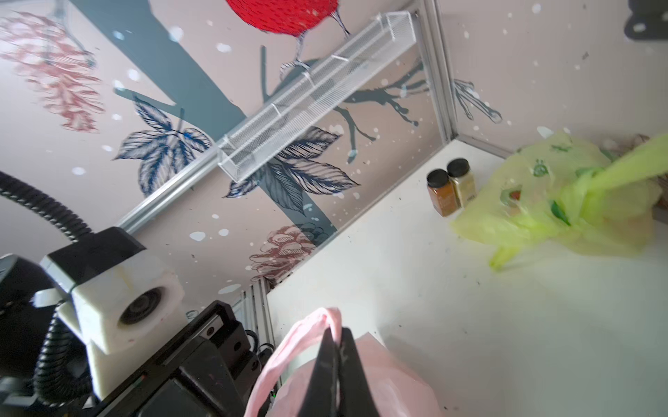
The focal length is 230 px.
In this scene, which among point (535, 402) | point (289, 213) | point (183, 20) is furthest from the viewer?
point (289, 213)

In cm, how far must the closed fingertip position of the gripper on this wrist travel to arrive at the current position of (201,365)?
10.1

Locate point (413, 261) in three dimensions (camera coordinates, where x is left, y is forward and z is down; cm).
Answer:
(-17.6, 52.9, 11.6)

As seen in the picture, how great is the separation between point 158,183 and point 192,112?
0.560ft

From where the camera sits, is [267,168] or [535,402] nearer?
[535,402]

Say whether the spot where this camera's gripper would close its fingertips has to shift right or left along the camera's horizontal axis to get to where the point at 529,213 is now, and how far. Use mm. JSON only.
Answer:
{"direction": "right", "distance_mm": 261}

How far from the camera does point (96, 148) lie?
45.1 cm

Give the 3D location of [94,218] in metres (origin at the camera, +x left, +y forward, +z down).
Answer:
(0.519, 0.504, 0.024)

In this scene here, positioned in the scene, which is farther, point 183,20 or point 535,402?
point 183,20

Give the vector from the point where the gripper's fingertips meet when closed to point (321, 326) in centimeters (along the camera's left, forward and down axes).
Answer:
(0.6, 0.2, -0.4)

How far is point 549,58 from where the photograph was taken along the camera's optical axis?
414 millimetres

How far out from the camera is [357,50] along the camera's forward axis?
489mm

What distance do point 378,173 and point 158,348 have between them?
2.151 ft

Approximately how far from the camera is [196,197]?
1.854 ft

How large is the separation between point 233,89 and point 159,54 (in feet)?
0.418

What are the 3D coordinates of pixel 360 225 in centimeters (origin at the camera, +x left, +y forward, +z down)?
(-7.4, 67.4, 5.1)

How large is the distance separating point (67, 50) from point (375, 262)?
0.676m

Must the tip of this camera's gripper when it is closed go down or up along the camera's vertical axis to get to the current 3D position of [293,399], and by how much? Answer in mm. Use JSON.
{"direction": "down", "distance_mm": 155}

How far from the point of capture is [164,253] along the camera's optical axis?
0.600 metres

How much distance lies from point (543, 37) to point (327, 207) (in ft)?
1.858

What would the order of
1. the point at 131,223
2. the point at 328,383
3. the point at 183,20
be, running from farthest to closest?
the point at 131,223, the point at 183,20, the point at 328,383

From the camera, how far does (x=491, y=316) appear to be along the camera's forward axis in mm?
400

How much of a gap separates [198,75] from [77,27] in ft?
0.555

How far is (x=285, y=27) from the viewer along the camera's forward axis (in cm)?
47.2

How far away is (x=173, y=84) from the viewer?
1.472 ft

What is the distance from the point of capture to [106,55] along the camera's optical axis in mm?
398
